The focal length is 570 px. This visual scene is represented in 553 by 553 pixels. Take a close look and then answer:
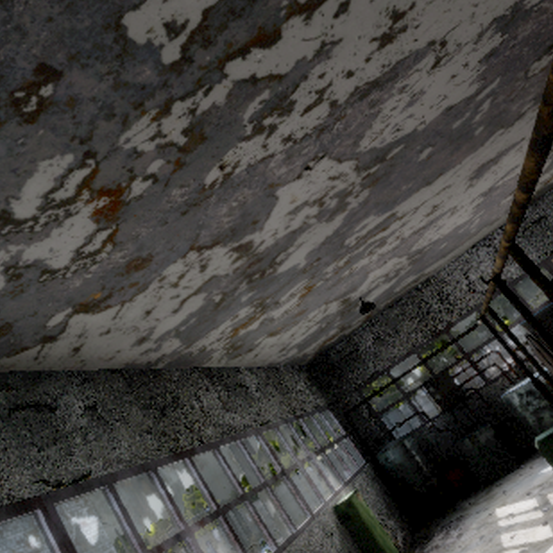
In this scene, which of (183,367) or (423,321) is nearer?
(183,367)

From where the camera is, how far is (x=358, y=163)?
8991mm

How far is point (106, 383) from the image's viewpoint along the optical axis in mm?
9461

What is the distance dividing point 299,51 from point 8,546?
37.5m

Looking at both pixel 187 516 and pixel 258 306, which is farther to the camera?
pixel 187 516

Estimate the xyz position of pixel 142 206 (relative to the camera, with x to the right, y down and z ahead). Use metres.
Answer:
(-1.51, -0.76, 6.24)

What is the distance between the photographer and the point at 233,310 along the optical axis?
1134cm

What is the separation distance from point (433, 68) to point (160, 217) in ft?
13.4

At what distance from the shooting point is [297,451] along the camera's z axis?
59425 mm

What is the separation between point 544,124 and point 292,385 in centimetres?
1659

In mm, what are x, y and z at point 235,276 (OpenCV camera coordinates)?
(-759, 27, 9811)

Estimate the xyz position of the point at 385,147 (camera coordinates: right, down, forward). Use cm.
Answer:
(159, -192, 911)

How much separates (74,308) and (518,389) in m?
16.1

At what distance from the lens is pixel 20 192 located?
15.9 feet

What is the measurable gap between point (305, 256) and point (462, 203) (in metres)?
5.91

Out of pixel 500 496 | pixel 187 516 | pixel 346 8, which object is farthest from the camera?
pixel 187 516

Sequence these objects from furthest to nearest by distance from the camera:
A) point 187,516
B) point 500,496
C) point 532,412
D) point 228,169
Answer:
point 187,516
point 532,412
point 500,496
point 228,169

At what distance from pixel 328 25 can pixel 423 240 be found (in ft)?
36.6

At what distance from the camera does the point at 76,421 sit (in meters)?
8.06

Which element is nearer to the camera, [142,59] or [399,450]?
[142,59]

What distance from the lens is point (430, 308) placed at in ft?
72.6

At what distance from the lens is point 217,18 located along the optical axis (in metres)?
4.70

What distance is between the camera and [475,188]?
14.8 meters
